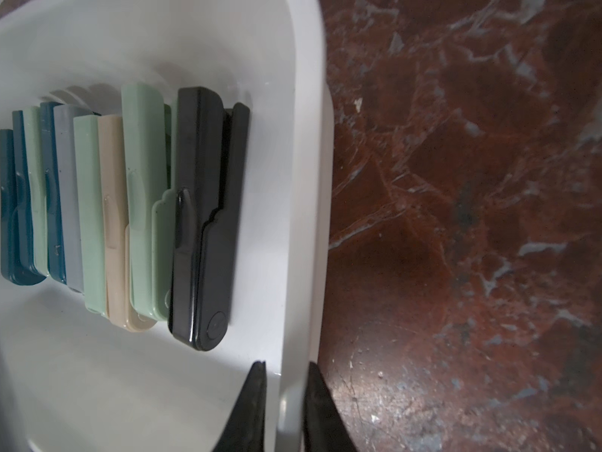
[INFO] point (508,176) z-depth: 11.6 centimeters
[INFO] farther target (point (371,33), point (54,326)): Point (54,326)
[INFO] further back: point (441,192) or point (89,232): Point (89,232)
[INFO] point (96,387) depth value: 18.5 centimeters
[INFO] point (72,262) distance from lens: 18.8 centimeters
